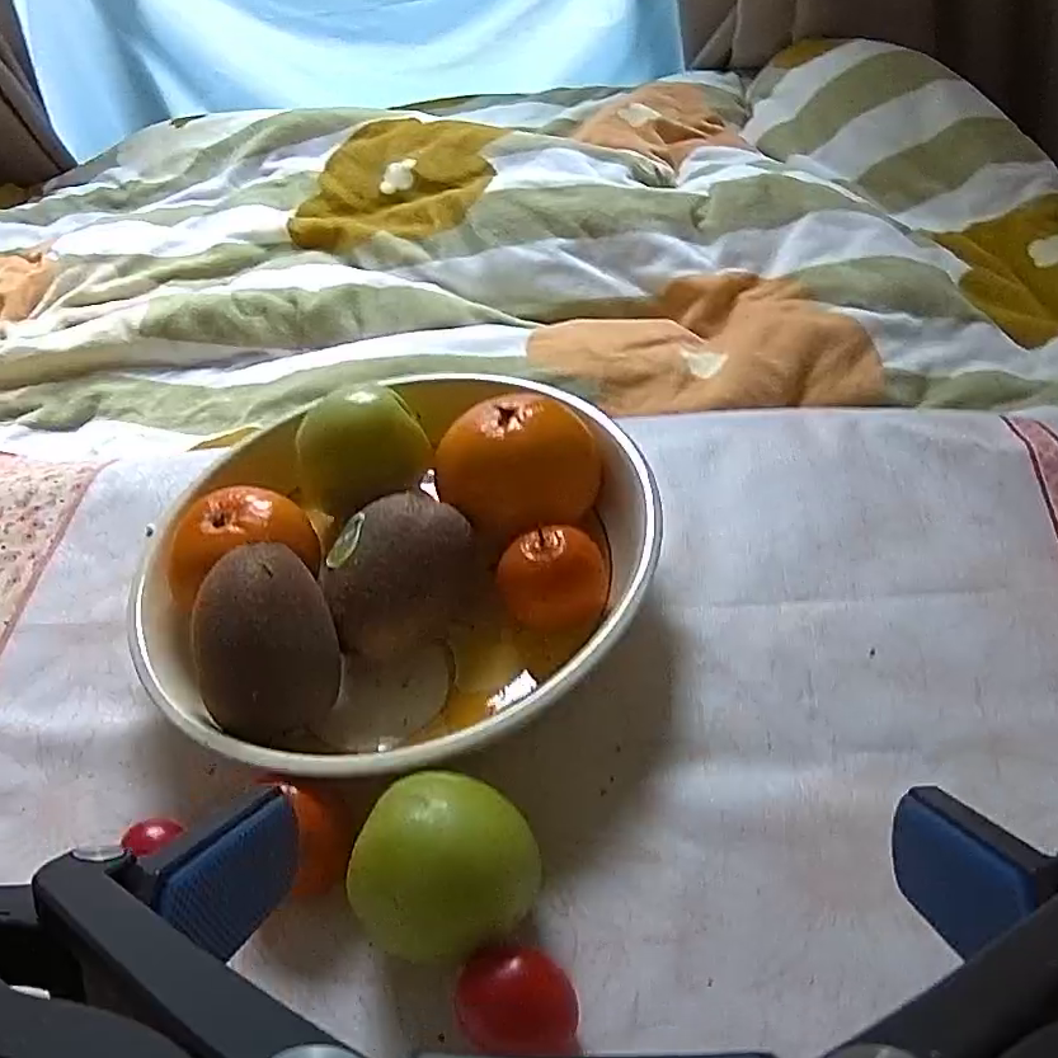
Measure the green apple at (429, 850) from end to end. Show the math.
Actual size ~ 5.0 cm
Edges: (388, 788), (489, 942)
Apparent size = sqrt((489 - 388)**2 + (942 - 788)**2) = 184 px
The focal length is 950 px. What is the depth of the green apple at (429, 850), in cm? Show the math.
Distance from the camera = focal length * actual size / apparent size = 950 * 5.0 / 184 = 25.8 cm
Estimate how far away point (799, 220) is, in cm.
84.0
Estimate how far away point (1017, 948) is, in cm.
7.1
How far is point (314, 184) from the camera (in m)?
1.05
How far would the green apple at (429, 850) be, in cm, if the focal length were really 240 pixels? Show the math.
Distance from the camera = focal length * actual size / apparent size = 240 * 5.0 / 184 = 6.5 cm
